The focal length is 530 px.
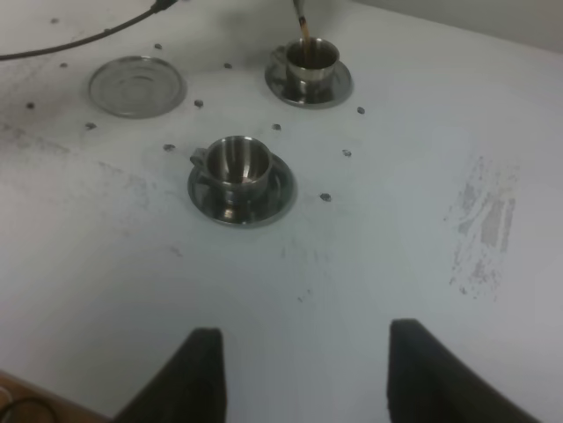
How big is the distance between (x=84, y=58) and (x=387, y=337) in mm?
447

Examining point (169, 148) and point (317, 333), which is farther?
point (169, 148)

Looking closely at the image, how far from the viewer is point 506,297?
16.59 inches

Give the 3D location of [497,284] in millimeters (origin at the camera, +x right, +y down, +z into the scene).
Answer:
(175, 55, 429)

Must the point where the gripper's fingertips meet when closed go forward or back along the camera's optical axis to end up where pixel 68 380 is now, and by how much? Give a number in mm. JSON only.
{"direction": "back", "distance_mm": 23}

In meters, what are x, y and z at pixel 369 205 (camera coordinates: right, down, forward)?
(0.081, -0.008, 0.478)

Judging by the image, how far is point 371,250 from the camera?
445 millimetres

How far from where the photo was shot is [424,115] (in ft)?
1.851

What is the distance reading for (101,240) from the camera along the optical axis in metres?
0.440

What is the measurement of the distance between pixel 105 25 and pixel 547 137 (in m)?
0.512

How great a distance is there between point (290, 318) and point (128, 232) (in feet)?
0.511

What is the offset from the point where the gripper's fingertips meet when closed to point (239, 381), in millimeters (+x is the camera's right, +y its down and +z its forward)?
(-32, 84, 247)

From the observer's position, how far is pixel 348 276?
427 mm

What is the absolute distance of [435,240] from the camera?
456 millimetres

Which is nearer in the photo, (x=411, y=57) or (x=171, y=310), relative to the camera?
(x=171, y=310)

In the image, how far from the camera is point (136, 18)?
647 mm

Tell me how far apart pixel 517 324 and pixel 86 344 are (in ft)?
0.289

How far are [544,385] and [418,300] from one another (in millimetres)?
325

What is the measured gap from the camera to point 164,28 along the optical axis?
0.644 meters

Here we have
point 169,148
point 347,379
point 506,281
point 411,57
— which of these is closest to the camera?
point 347,379

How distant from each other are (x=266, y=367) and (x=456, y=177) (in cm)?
26.4

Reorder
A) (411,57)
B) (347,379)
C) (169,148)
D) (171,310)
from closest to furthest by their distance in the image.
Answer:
(347,379) → (171,310) → (169,148) → (411,57)

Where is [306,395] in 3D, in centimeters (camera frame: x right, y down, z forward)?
(1.8, 12.3, 36.3)

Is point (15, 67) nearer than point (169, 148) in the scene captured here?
No

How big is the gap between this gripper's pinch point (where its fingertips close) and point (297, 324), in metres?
0.283

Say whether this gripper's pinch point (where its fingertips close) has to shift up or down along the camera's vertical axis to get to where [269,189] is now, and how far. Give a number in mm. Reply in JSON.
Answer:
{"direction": "up", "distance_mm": 54}

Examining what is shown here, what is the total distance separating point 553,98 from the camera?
23.39 inches
